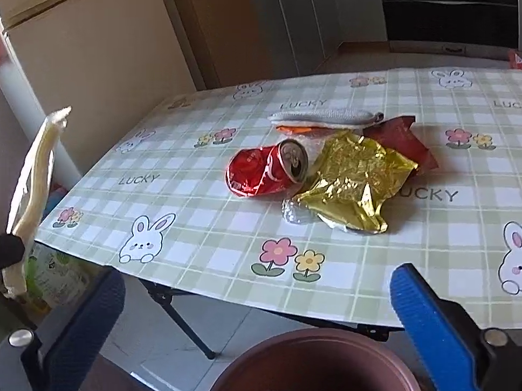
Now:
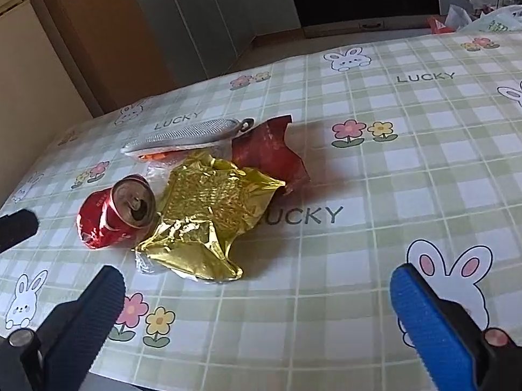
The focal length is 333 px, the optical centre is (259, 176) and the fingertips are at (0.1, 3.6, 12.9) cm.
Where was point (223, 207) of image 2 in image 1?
[375, 175]
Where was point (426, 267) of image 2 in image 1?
[517, 241]
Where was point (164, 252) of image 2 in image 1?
[321, 204]
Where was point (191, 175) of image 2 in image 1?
[343, 147]
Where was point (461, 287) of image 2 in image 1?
out of view
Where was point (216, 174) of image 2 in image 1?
[365, 150]
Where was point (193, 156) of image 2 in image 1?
[336, 133]
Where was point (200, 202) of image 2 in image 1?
[353, 169]
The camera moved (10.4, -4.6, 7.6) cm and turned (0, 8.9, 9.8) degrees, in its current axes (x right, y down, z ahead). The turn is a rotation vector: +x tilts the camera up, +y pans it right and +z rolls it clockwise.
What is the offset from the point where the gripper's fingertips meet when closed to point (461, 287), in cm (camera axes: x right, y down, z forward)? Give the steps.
Match in image 1: out of view, so can't triangulate
Estimated depth: about 20.7 cm
Right of the camera: about 15.3 cm
Down from the camera: about 8.4 cm
From the fingertips = (right, down, depth) - fingertips = (15.3, 8.4, 20.7) - (0.1, 3.6, 12.9) = (15.2, 4.8, 7.8) cm
Would closing now pinch that exact spot? no
